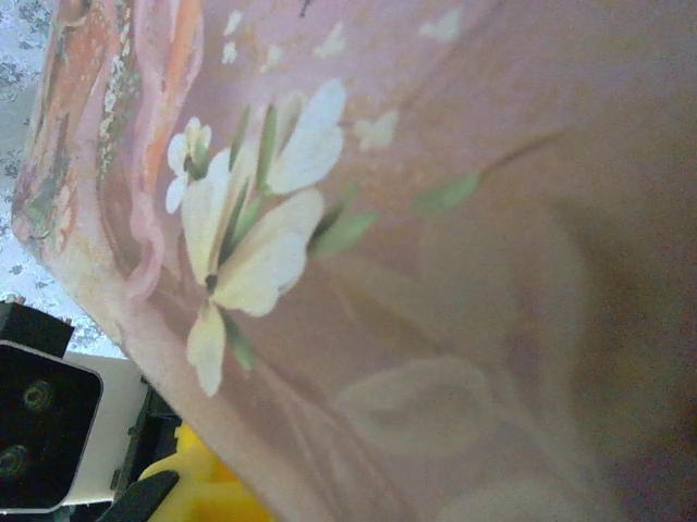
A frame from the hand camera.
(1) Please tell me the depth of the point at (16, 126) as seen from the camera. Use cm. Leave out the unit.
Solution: 51.5
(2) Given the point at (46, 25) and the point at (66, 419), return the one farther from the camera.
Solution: point at (46, 25)
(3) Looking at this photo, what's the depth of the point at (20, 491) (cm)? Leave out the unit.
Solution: 11.8
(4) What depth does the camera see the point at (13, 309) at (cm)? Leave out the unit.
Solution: 12.2
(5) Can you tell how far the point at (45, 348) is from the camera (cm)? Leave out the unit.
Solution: 12.7
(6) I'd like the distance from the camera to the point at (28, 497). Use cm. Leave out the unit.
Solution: 11.8
